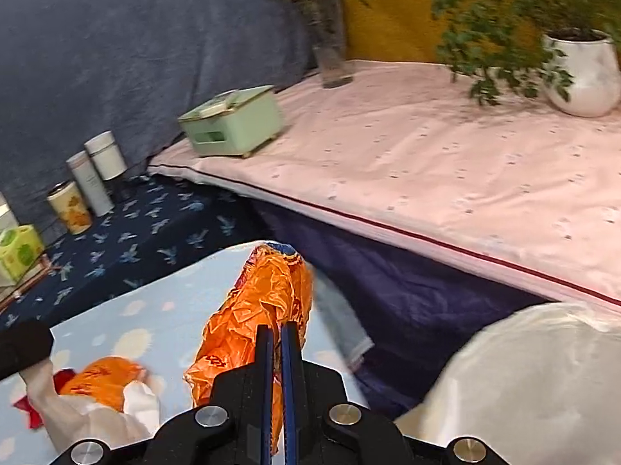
What's the overall length of the green tissue box at (234, 122)?
a: 31.3 centimetres
b: 14.5 centimetres
c: 21.3 centimetres
d: 46.0 centimetres
c

Which has the larger distance to the camera, the crinkled orange plastic bag at (270, 293) or the green tissue box at (234, 122)?
a: the crinkled orange plastic bag
b: the green tissue box
b

